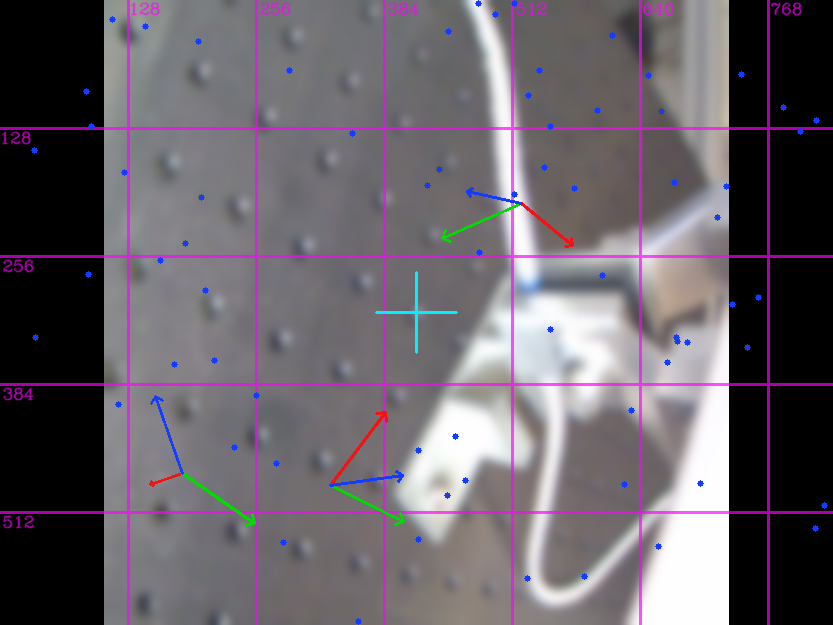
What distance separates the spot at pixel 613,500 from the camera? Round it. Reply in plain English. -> The spot at pixel 613,500 sits about 30 centimeters away.
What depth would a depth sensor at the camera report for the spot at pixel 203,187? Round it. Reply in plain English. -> 15 centimeters from the camera.
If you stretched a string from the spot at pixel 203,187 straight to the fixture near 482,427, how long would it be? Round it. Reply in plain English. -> The distance is about 12 centimeters.
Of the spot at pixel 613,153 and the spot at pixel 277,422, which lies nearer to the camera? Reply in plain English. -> The spot at pixel 277,422 is closest.
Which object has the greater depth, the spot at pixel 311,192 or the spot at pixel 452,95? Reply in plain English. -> The spot at pixel 452,95 is the farther one.
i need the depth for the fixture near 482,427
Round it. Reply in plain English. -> Looks like 20 centimeters.
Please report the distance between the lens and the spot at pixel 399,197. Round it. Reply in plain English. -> Depth: 19 centimeters.
